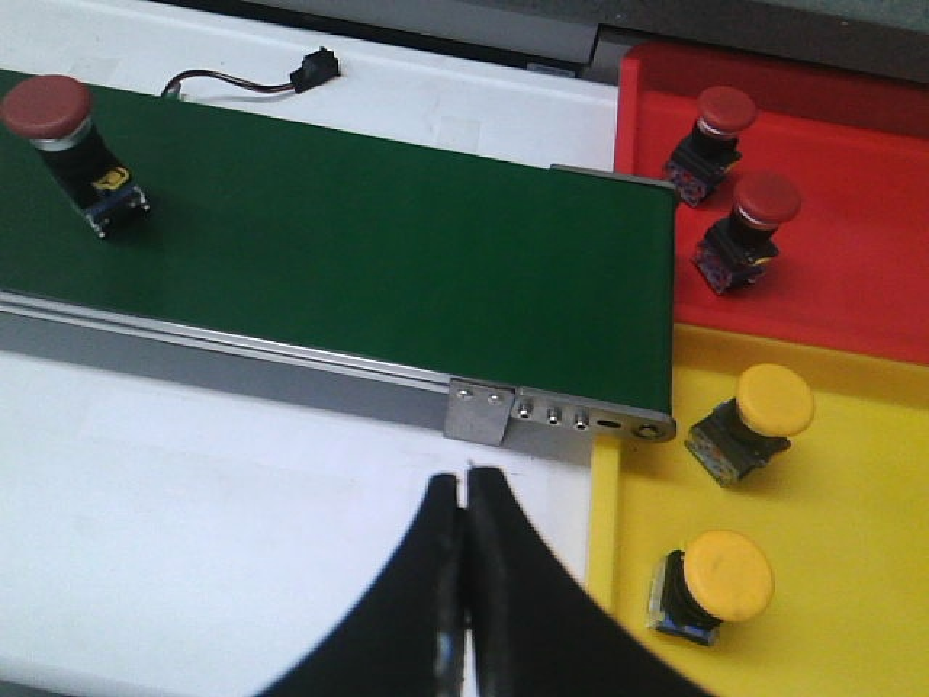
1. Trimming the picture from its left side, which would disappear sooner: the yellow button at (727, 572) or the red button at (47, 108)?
the red button
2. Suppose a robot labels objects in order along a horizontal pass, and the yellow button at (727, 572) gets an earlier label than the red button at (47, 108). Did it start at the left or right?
right
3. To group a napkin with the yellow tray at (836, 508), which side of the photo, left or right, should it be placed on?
right
